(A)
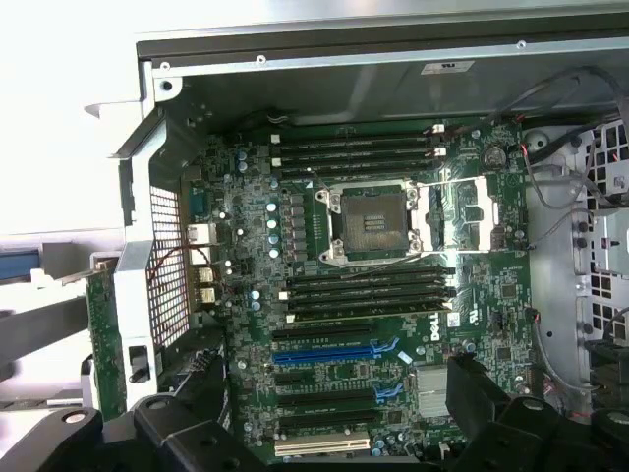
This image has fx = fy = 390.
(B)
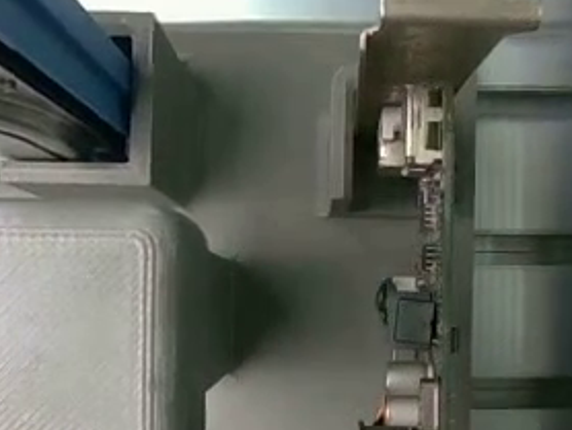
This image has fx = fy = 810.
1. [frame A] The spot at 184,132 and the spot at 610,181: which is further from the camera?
the spot at 610,181
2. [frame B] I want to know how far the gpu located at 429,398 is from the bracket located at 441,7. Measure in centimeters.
7.3 cm
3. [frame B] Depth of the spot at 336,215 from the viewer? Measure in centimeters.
21.2 cm
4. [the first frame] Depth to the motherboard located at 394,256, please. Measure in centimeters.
35.5 cm
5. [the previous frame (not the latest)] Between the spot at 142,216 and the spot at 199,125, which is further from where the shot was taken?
the spot at 199,125
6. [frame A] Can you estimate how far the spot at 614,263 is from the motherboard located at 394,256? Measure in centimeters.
16.4 cm
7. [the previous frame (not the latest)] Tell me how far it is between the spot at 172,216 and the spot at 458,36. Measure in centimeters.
22.5 cm
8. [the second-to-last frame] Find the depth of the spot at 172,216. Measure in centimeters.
29.5 cm
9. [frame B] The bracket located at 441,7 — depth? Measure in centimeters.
10.6 cm
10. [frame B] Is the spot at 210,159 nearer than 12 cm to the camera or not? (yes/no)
no
